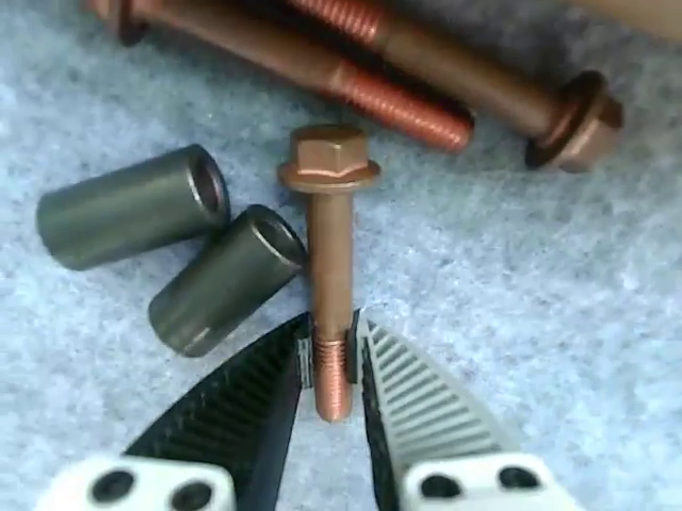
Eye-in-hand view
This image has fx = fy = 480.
Q: Range to the bolt located at 268,54? Answer in mm. No need to be exact. Just the number.
A: 86
Q: the depth at point 54,401? Answer in mm. No need to be exact. Just the number.
A: 130
Q: Need depth of point 223,242 from the camera. Answer in mm. No need to be exact. Just the number.
A: 97
